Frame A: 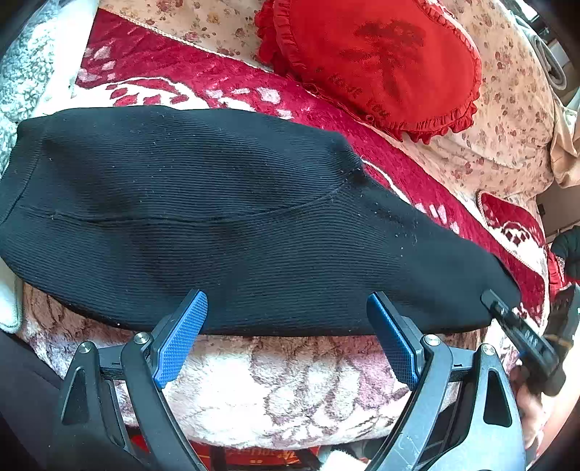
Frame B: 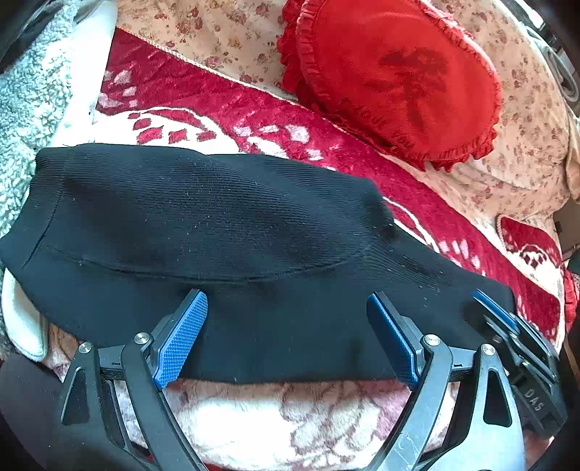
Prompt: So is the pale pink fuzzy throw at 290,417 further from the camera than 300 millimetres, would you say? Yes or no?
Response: No

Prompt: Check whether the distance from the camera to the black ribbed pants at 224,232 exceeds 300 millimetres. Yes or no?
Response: No

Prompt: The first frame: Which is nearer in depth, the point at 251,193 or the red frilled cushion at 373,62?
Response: The point at 251,193

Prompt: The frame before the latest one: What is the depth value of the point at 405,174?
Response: 245 millimetres

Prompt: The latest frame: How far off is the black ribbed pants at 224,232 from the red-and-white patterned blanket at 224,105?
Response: 178 millimetres

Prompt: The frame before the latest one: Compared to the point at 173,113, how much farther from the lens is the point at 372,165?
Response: 98 millimetres

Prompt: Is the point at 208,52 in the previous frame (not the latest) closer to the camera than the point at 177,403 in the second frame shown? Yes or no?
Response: No

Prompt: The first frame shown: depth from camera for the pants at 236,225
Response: 127 millimetres

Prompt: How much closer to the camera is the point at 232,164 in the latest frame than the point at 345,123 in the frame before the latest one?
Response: 96 millimetres

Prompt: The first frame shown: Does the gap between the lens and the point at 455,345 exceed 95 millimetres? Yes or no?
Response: Yes

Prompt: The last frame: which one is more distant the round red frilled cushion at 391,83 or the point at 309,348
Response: The round red frilled cushion at 391,83

